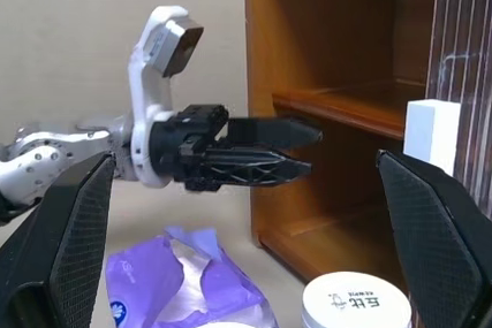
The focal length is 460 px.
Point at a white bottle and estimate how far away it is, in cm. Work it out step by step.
Location: (356, 315)
Opposite edges: (302, 319), (410, 319)
Apparent size = 410 - 302 = 108 px
True size ≈ 4.9 cm
Distance from the camera = focal length * true size / apparent size = 460 * 4.9 / 108 = 20.9 cm
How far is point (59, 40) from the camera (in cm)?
89.0
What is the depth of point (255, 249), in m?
0.468
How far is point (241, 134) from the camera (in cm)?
34.7
